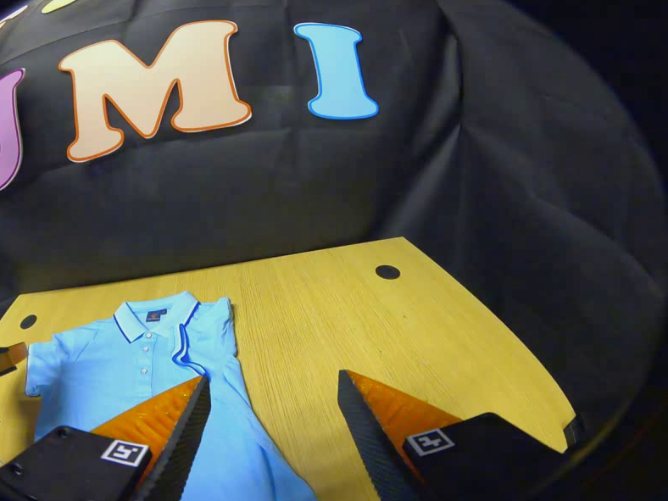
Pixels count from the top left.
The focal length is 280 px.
need distance point (214, 74) to the table @ (403, 341)
Use inches. Use a full sentence.
The vector from point (214, 74) to the table @ (403, 341) has a length of 24.9 inches.
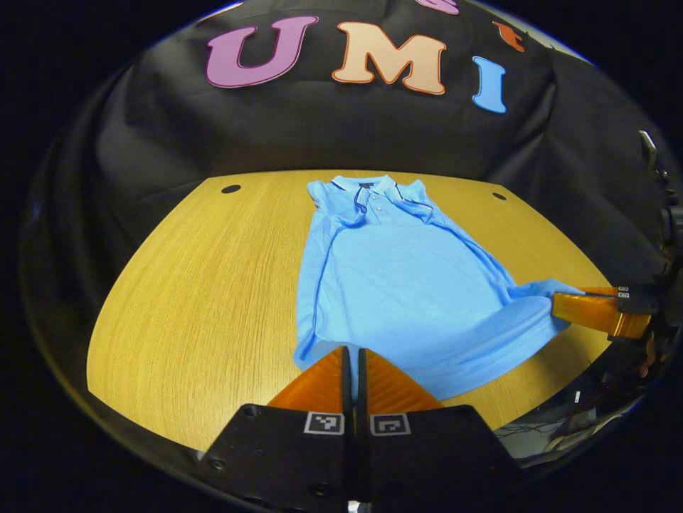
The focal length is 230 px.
need distance the light-blue polo shirt @ (394, 286) to point (459, 150)
Use inches. Use a full sentence.
The vector from the light-blue polo shirt @ (394, 286) to point (459, 150) has a length of 24.7 inches.
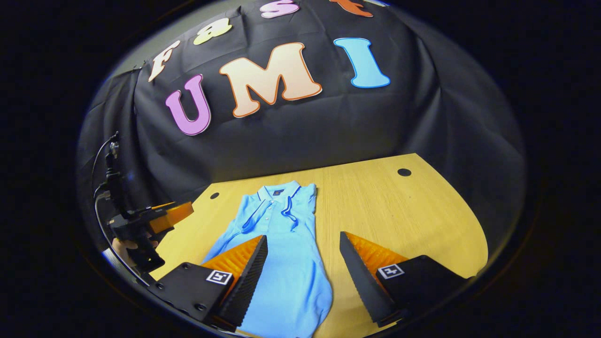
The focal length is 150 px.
need distance point (311, 165) to point (365, 69)
Use inches. Use a full sentence.
The vector from point (311, 165) to point (365, 69) has a length of 21.1 inches.
